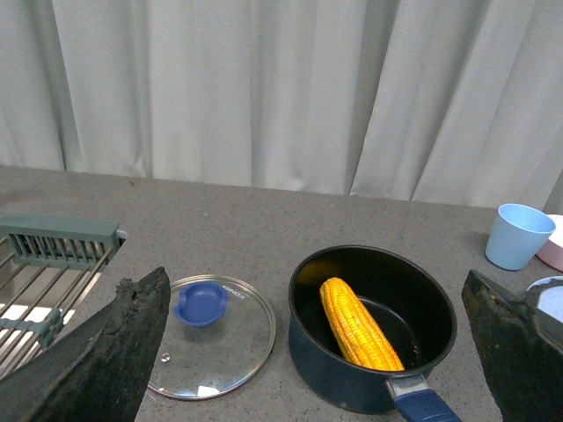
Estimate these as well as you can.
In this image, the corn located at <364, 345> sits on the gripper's right.
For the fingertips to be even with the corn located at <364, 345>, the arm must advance 15.3 cm.
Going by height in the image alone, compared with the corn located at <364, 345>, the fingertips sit higher.
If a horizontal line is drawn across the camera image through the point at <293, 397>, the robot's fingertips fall above it.
